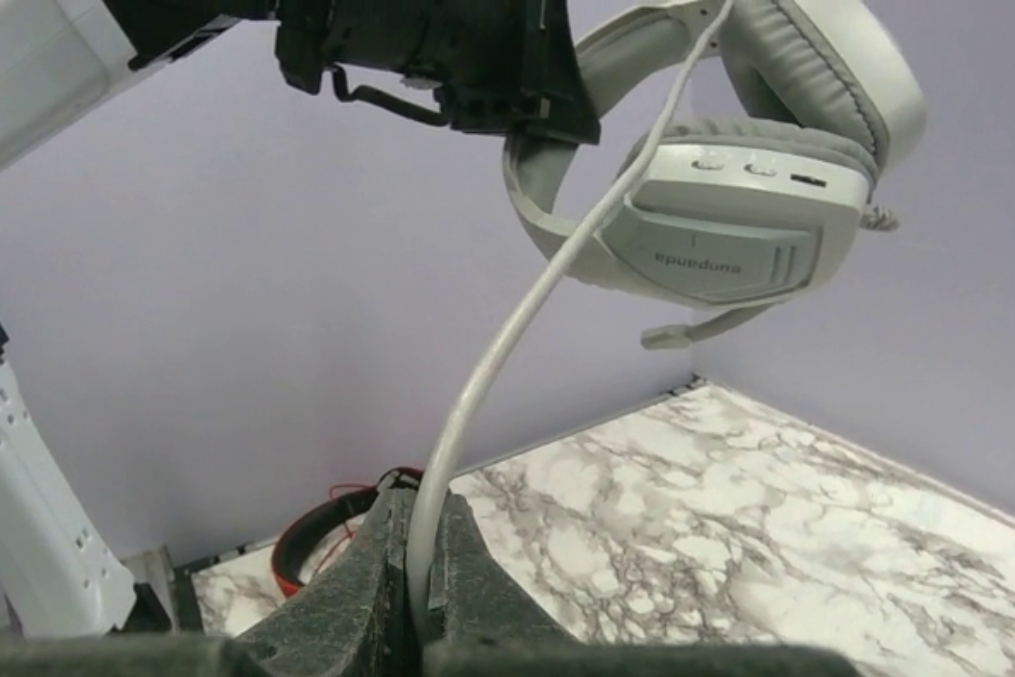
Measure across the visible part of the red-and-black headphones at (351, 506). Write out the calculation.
Actual size ≈ 16.3 cm
Edge pixels: (274, 575), (396, 468)
Apparent size = √((396 - 274)² + (575 - 468)²) = 162 px
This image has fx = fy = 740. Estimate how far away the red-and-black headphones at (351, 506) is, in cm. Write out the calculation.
Distance from the camera = focal length × actual size / apparent size = 740 × 16.3 / 162 = 74.5 cm
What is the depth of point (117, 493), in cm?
78.3
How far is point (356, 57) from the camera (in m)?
0.34
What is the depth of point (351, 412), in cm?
86.5
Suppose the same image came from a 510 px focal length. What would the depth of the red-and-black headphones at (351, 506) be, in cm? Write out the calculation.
Distance from the camera = focal length × actual size / apparent size = 510 × 16.3 / 162 = 51.3 cm
